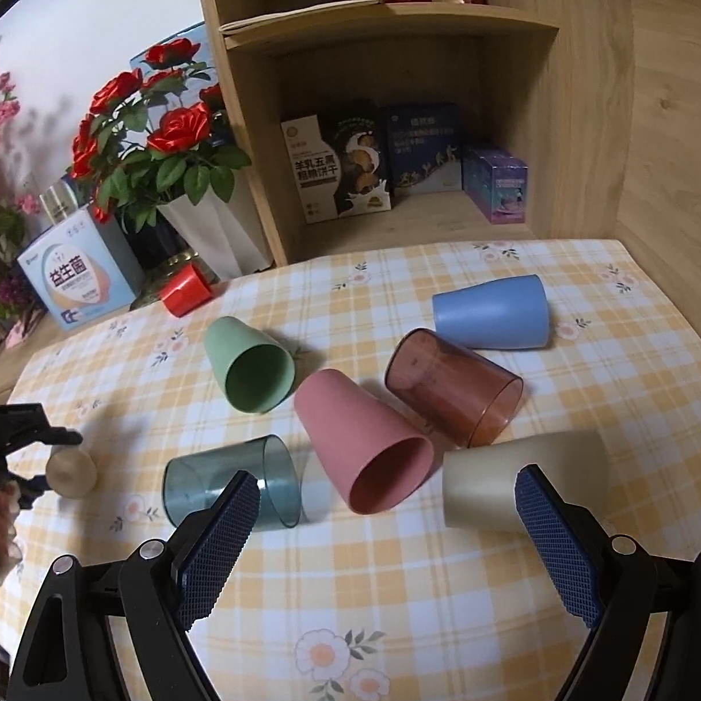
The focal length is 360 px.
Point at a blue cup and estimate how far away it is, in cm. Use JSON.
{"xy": [503, 312], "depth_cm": 29.5}
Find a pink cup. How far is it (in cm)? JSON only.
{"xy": [369, 450], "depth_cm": 20.6}
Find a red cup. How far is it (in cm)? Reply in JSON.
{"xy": [187, 289], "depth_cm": 43.2}
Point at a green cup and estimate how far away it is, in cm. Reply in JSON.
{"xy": [254, 372], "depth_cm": 34.3}
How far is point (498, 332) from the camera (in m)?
0.304
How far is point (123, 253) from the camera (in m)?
0.533
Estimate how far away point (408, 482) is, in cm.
25.7
